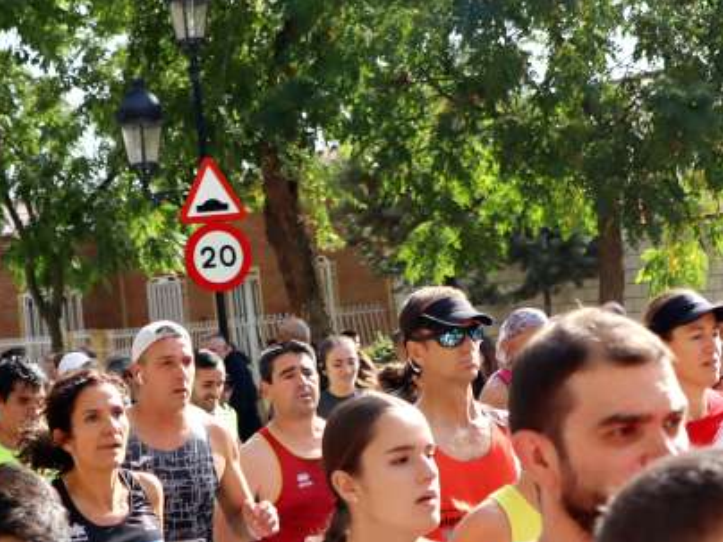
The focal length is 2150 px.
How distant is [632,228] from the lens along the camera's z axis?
23.7 meters

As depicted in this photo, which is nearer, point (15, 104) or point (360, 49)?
point (360, 49)

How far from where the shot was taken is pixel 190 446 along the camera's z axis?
835 cm

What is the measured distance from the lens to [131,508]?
7351mm

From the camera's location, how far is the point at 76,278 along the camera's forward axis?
32671 mm

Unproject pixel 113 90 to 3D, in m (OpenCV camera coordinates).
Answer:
(-3.27, -2.38, 28.29)

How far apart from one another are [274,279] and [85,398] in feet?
146

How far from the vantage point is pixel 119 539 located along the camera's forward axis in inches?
280

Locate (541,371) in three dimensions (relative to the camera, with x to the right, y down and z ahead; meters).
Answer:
(0.29, 0.16, 3.51)

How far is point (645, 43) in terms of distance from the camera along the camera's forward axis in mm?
23489

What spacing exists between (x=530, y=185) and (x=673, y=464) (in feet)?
71.9

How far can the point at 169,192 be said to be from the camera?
89.0 ft

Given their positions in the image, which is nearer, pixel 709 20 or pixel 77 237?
pixel 709 20

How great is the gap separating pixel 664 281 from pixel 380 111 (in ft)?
13.7

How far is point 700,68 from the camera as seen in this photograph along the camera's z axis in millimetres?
23193

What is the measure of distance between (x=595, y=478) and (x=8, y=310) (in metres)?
55.9

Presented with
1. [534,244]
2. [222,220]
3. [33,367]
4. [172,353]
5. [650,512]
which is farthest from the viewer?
[534,244]

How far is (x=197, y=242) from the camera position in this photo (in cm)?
1492

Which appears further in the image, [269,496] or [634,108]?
[634,108]

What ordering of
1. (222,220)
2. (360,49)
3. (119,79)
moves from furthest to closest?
1. (119,79)
2. (360,49)
3. (222,220)

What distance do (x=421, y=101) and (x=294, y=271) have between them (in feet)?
9.86

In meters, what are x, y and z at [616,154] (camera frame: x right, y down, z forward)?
(2.75, -1.25, 23.22)

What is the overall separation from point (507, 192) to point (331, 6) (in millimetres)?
3295
